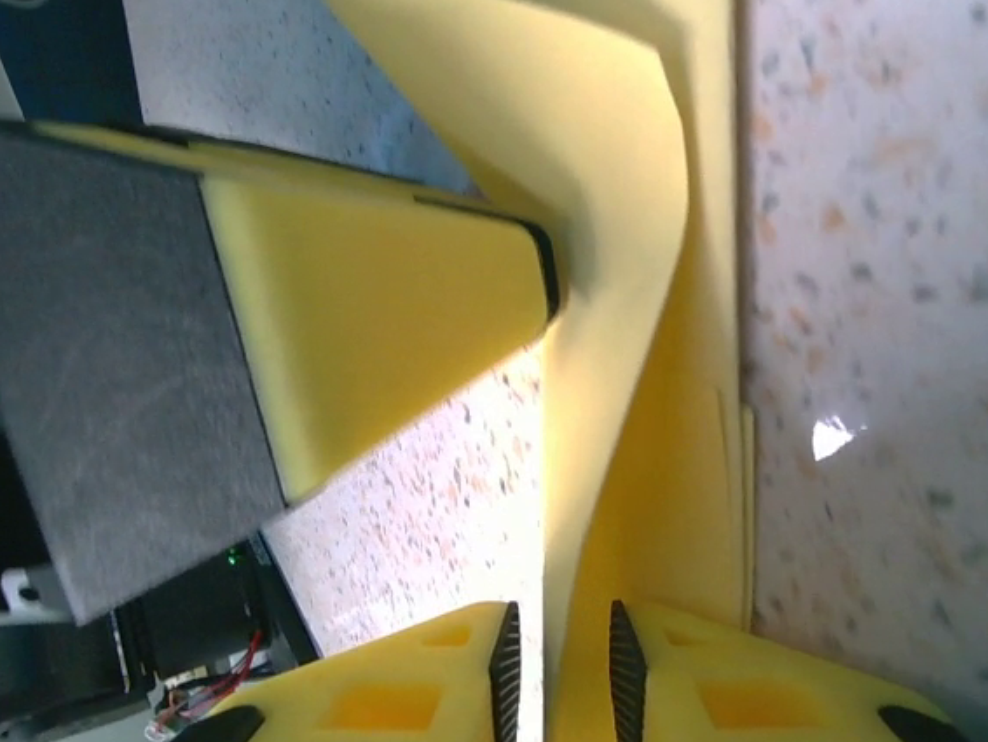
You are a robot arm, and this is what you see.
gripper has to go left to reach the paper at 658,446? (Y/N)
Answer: N.
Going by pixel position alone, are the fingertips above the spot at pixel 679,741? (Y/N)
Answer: Y.
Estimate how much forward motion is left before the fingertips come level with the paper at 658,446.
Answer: 10mm in the pointing direction.
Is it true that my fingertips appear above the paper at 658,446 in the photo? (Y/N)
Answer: N.
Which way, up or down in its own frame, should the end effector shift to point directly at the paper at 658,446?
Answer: Move up.
